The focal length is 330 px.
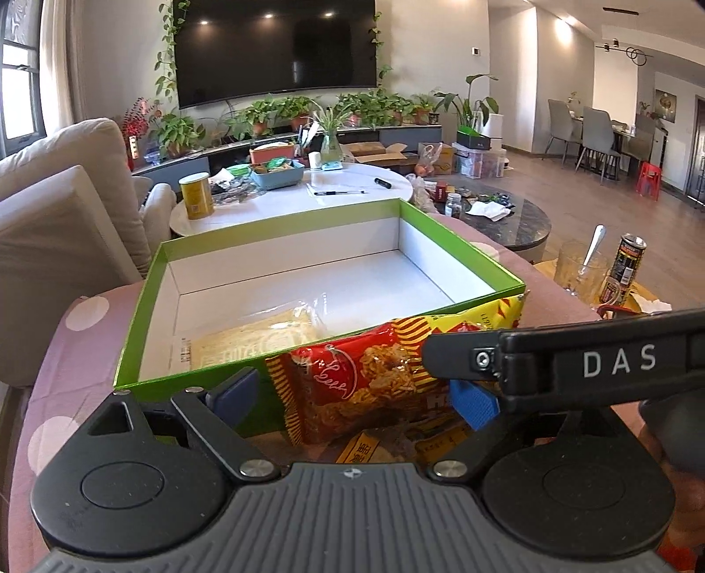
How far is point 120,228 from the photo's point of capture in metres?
0.455

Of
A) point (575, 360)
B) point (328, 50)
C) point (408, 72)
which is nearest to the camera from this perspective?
point (575, 360)

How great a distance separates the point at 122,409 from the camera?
0.077 meters

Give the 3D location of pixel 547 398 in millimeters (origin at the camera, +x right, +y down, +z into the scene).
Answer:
(49, 26, 70)

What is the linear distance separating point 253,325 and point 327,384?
0.118 meters

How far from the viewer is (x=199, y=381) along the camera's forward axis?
0.153m

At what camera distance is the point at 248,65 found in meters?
1.813

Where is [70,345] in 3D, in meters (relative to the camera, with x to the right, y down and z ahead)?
(-0.301, 0.054, 0.256)

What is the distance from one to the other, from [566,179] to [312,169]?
3.115 m

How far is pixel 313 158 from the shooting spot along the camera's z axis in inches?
44.28

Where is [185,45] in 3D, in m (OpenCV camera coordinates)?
(-1.114, -1.675, 1.525)

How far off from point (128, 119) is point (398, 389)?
2351mm

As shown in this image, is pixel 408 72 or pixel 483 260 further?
pixel 408 72

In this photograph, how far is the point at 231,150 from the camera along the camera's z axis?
76.75 inches

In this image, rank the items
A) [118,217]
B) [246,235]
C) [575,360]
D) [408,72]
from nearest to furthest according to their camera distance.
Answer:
[575,360] → [246,235] → [118,217] → [408,72]

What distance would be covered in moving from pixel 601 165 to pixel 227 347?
4.718 m

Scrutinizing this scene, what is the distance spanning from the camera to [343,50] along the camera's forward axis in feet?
6.634

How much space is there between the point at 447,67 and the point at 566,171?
1.943m

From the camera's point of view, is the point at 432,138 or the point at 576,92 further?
the point at 576,92

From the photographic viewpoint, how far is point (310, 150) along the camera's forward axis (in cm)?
118.6

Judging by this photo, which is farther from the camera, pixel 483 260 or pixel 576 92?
pixel 576 92

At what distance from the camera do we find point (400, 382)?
0.145m

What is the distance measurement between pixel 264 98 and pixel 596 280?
93.00 inches
